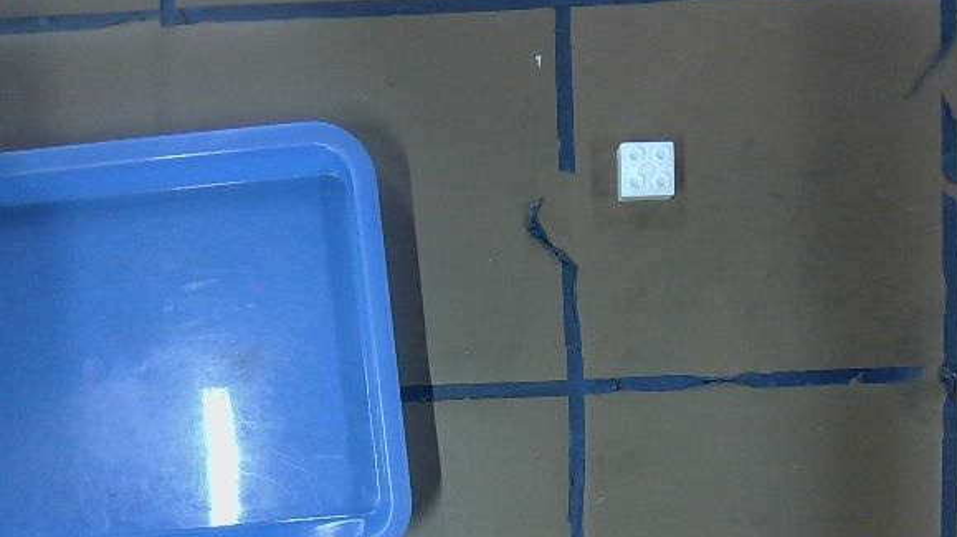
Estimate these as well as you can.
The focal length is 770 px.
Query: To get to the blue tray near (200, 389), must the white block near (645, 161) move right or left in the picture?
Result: Left
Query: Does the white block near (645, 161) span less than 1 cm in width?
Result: No
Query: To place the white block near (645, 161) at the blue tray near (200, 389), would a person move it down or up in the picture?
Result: Down
